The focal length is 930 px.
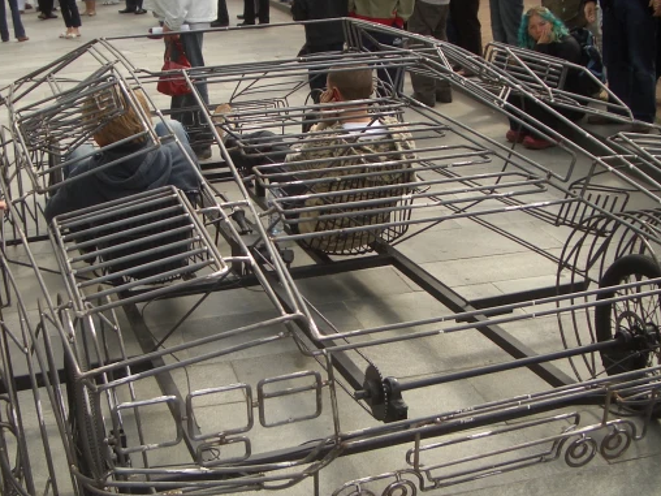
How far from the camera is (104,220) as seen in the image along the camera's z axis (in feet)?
13.3

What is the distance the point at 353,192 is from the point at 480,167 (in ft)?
11.4

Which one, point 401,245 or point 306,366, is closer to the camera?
point 306,366

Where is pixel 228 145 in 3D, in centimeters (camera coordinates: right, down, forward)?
(-58, -58, 524)

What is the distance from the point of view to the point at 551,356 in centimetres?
294

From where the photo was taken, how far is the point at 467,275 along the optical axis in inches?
209

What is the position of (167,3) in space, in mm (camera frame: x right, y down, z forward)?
(-1301, -1946, 7427)

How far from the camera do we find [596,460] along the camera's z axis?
3551 mm

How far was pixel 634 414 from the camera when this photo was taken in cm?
316

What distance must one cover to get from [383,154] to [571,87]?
4.14 metres

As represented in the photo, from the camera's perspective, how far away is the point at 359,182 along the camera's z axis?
4.35 metres

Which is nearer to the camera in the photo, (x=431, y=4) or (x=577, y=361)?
(x=577, y=361)

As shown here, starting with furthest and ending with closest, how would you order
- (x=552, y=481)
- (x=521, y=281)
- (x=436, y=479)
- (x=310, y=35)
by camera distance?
1. (x=310, y=35)
2. (x=521, y=281)
3. (x=552, y=481)
4. (x=436, y=479)

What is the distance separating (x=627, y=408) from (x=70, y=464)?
202cm

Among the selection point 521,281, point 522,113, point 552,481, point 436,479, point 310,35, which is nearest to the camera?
point 436,479

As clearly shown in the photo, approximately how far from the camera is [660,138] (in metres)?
3.90

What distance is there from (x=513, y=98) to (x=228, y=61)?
5272 millimetres

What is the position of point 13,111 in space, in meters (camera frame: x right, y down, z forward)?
(-1.48, -0.64, 4.33)

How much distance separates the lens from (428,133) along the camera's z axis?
7.24 m

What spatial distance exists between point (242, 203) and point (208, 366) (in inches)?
55.6

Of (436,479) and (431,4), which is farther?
(431,4)

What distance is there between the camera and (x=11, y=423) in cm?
298

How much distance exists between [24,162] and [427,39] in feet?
7.45
